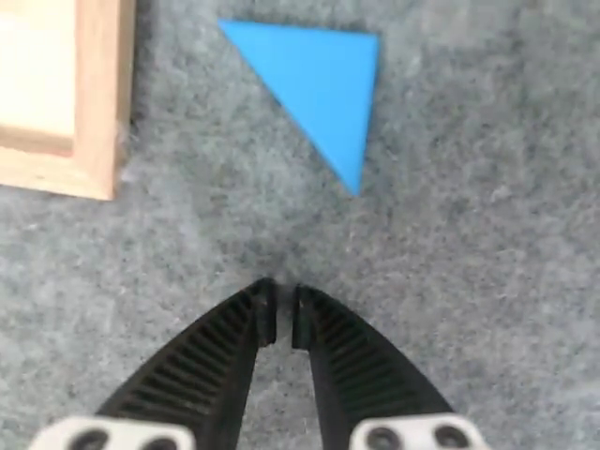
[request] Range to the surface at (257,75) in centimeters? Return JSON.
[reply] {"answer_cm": 9.9}
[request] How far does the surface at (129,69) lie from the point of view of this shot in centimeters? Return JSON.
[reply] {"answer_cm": 9.6}
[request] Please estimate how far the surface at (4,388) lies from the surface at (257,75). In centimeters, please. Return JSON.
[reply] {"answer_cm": 11.9}
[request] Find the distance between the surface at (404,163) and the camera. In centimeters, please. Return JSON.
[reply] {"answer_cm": 10.6}
